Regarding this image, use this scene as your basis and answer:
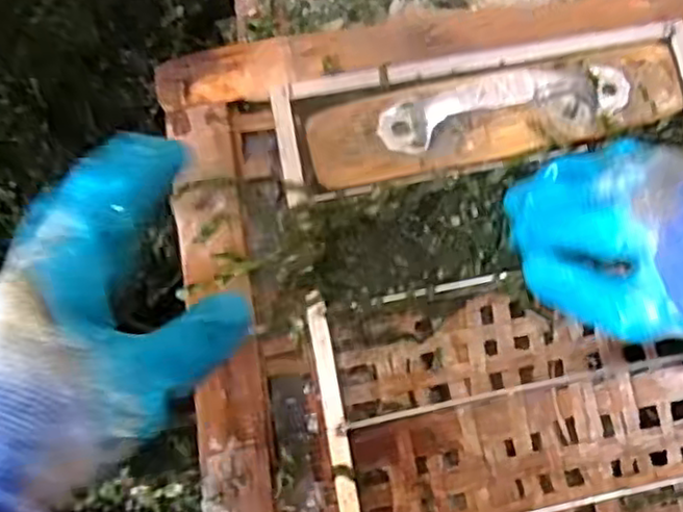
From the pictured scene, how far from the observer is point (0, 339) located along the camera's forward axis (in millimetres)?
283

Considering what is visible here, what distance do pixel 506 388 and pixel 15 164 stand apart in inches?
12.88

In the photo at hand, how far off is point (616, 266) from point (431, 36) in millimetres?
203

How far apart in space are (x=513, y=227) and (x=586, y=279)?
6.9 centimetres

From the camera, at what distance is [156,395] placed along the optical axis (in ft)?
0.951

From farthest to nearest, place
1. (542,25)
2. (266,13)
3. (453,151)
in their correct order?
1. (266,13)
2. (542,25)
3. (453,151)

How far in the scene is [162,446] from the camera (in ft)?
1.480

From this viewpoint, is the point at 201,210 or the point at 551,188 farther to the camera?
the point at 201,210

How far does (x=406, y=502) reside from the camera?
369 mm

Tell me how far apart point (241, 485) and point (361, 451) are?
2.47 inches

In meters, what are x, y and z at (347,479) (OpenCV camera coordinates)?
(0.004, 0.112, 0.353)

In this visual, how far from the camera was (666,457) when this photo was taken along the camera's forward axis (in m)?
0.355

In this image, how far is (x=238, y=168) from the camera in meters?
0.437

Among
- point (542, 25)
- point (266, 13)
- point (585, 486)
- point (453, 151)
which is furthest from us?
point (266, 13)

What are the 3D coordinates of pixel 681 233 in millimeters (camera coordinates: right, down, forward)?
(148, -11, 286)

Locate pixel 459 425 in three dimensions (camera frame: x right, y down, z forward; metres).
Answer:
(0.065, 0.092, 0.375)

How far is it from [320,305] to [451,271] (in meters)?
0.072

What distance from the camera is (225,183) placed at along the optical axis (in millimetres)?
431

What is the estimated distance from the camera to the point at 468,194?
1.288 feet

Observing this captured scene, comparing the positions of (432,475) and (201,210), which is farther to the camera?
(201,210)

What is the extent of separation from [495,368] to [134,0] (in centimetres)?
37.4

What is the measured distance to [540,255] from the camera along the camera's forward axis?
34.6 cm

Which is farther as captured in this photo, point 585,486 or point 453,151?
point 453,151
